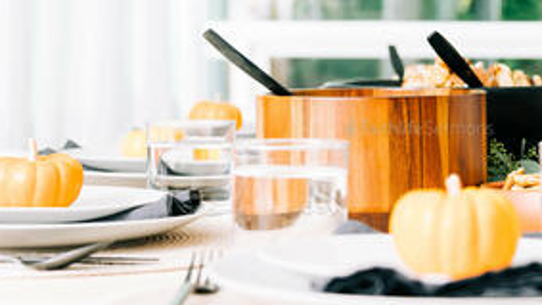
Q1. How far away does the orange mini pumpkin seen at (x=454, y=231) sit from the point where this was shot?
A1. 1.013m.

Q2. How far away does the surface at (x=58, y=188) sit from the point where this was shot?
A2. 1.385m.

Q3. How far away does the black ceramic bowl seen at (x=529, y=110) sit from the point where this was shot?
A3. 1.627m.

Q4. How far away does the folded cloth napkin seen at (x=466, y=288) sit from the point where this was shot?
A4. 0.958m.

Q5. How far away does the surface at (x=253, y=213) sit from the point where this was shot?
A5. 1.216m.

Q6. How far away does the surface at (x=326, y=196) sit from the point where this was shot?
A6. 1.215m.

